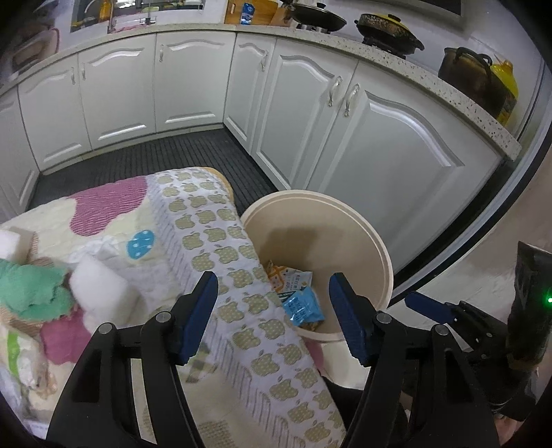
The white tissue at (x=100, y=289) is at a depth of 0.115m.
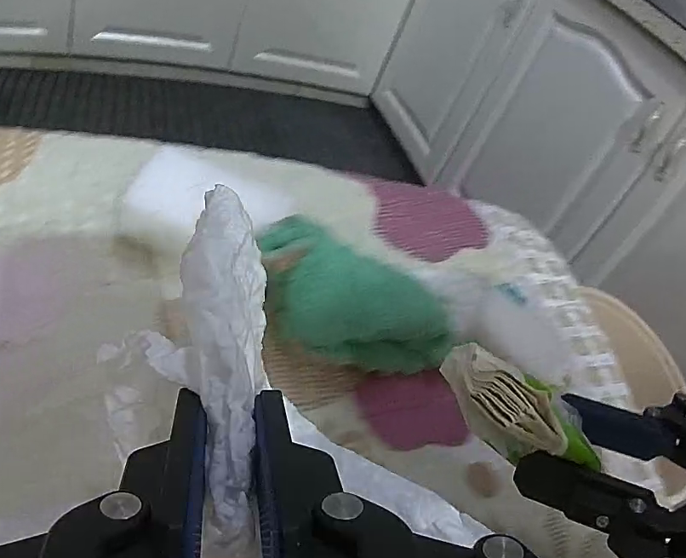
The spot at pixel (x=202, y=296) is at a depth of 0.116m.
